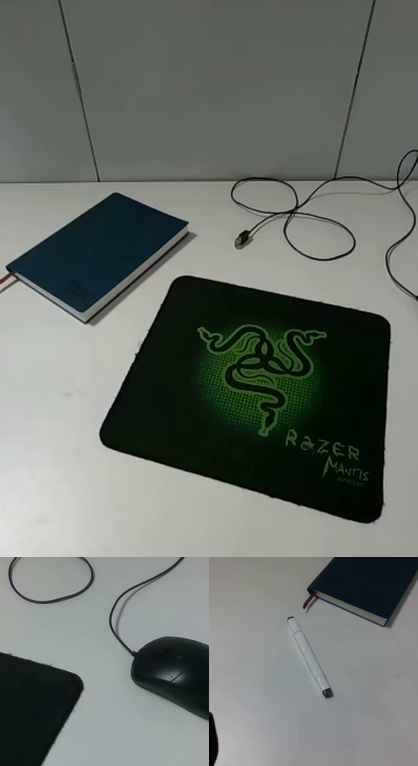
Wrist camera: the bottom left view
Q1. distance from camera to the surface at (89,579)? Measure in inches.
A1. approx. 21.9 inches

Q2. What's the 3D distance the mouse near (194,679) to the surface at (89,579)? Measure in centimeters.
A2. approx. 19.8 centimeters

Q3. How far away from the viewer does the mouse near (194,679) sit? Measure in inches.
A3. approx. 16.4 inches

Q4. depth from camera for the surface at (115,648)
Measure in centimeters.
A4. approx. 48.8 centimeters

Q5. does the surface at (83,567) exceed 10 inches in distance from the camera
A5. yes

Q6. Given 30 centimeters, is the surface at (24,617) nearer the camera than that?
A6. no

